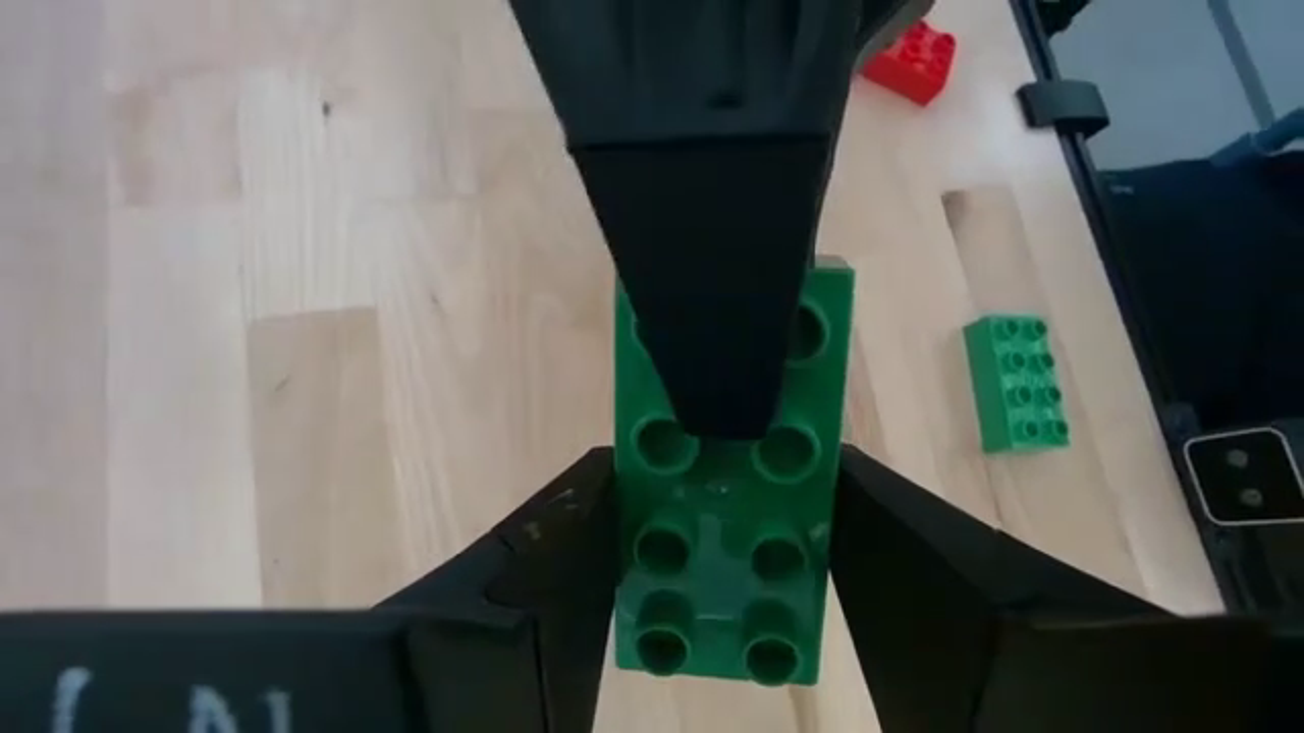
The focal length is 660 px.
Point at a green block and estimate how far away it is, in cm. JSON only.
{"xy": [726, 499], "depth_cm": 9.4}
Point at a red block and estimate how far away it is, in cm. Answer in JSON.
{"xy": [907, 68], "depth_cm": 34.0}
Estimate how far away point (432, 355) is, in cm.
26.4
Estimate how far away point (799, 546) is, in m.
0.093
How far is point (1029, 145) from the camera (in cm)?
36.7
